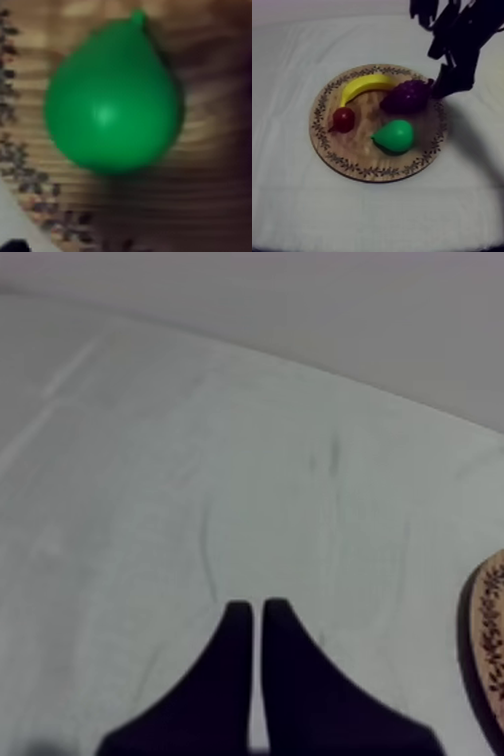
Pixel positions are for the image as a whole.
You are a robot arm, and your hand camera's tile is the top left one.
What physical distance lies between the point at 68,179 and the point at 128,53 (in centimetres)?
8.2

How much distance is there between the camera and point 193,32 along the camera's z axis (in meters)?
0.291

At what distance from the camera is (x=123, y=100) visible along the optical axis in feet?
0.775

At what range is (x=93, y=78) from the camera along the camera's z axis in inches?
9.42

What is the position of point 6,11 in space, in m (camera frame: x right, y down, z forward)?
(-0.070, -0.065, 0.301)

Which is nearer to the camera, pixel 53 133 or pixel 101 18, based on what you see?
pixel 53 133

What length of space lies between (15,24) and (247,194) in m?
0.160

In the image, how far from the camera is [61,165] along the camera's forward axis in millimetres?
292

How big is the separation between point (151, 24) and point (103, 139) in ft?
0.285

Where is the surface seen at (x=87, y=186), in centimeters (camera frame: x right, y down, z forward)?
(-2.1, 3.2, 29.0)

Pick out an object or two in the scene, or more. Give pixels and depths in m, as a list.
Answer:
- pear [111, 104]: 0.236 m

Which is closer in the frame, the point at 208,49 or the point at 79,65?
the point at 79,65

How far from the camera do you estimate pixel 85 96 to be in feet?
0.780

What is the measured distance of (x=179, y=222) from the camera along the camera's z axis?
11.10 inches

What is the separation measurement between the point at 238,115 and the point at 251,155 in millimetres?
23

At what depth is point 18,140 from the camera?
29.4cm

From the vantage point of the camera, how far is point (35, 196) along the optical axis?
29.1 centimetres

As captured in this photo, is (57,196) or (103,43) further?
(57,196)
